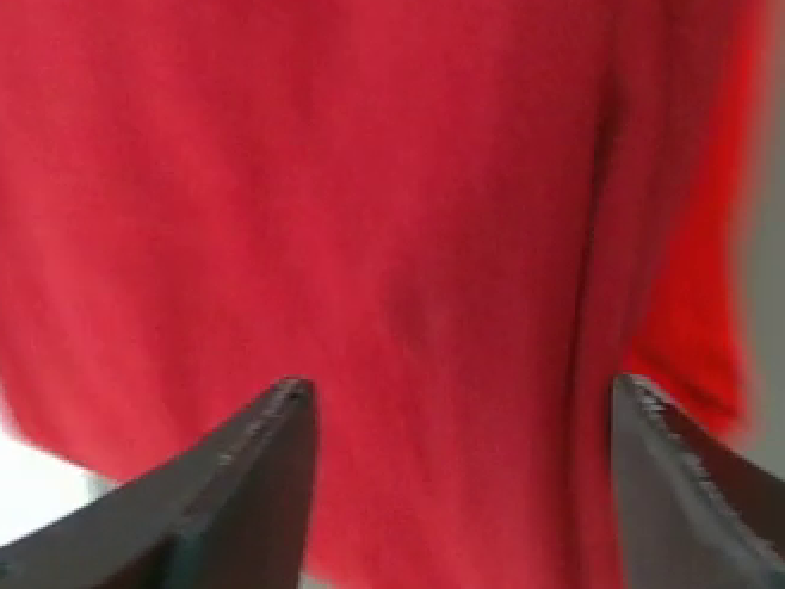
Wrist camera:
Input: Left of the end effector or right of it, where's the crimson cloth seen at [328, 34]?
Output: Left.
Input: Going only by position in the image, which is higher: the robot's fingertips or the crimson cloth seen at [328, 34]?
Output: The crimson cloth seen at [328, 34].
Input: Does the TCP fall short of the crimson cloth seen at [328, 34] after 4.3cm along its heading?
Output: Yes.
